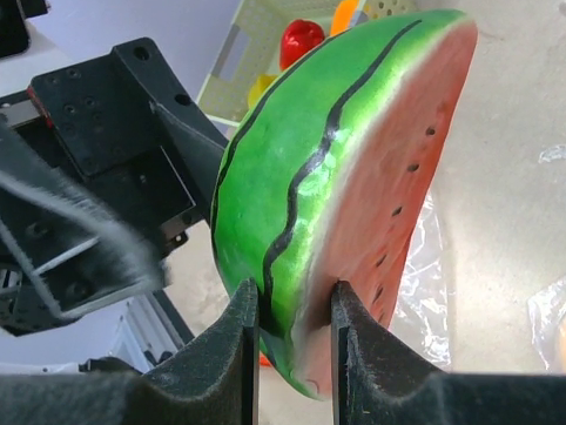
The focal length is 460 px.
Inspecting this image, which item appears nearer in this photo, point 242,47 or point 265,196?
point 265,196

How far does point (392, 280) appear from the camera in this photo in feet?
0.59

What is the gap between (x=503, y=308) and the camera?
339mm

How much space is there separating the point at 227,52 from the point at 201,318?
1.293 feet

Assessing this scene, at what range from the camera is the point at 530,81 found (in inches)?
15.22

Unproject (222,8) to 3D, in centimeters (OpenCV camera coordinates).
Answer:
(-9.6, -32.5, 75.9)

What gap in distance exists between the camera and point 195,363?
0.08m

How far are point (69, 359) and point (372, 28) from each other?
84.5 centimetres

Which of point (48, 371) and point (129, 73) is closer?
point (129, 73)

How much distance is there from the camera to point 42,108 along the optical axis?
21.0cm

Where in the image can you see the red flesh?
(370, 234)

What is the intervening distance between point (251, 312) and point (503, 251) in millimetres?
303

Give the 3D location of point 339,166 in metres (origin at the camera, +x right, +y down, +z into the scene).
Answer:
(0.014, -0.012, 0.118)

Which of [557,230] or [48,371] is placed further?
[48,371]

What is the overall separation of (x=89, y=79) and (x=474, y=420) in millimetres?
233

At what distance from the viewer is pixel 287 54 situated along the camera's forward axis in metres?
0.61

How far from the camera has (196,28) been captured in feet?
2.45

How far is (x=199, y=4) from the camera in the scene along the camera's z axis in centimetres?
73.9
